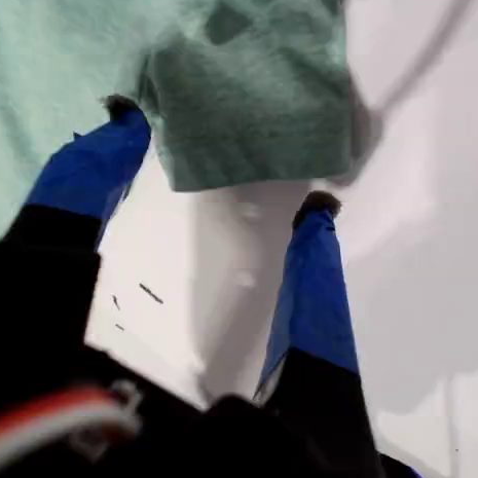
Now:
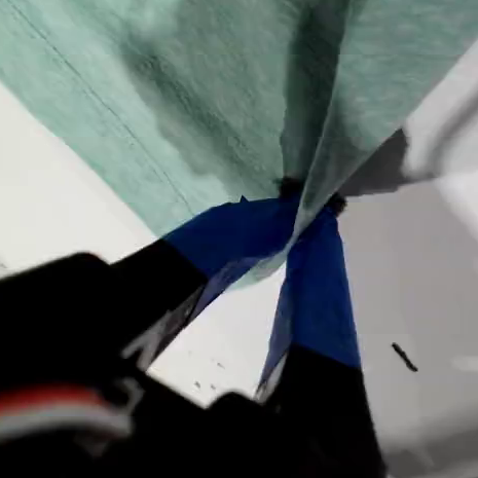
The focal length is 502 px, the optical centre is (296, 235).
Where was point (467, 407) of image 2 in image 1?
[207, 303]
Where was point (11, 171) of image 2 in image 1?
out of view
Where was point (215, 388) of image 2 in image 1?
hidden
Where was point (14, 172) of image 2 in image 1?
out of view
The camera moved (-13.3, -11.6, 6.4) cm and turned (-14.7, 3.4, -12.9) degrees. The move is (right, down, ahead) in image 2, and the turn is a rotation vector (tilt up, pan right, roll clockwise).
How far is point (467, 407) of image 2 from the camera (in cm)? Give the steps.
Same point in image 1: (207, 303)
Lens distortion: small
Without the rotation = (207, 303) rotated by (14.7, -3.4, 12.9) degrees = (177, 149)
Parallax in x = 177 - 467 = -290 px
Pixels from centre = 177 - 296 = -119 px
Depth = (focal length * move right - pixels from centre * move ahead) / parallax = (502 * (-13.3) - (-119) * 6.4) / (-290) = (-6676.6 - (-761.6)) / (-290) = -5915 / (-290) = 20.4 cm
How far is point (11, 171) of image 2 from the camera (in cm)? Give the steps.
Same point in image 1: out of view, so can't triangulate
Estimated depth: about 19.2 cm
